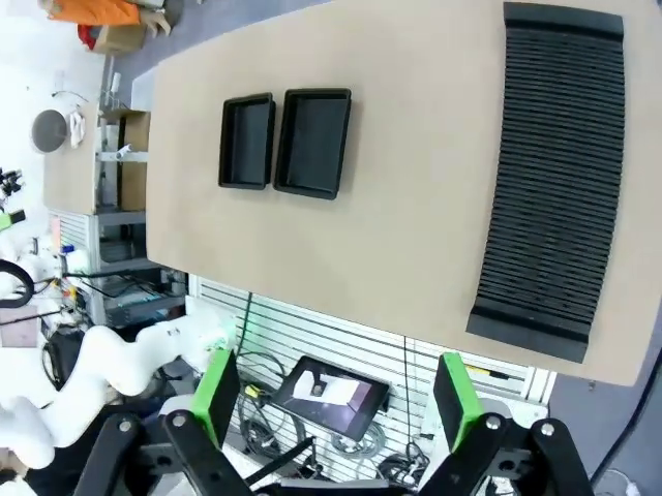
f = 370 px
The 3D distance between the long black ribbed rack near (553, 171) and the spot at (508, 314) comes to 21.0 centimetres.
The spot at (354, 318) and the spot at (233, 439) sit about 78.5 centimetres from each other.
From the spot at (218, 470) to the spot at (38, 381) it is 334.7 centimetres.
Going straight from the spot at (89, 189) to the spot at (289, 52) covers 142.7 centimetres.
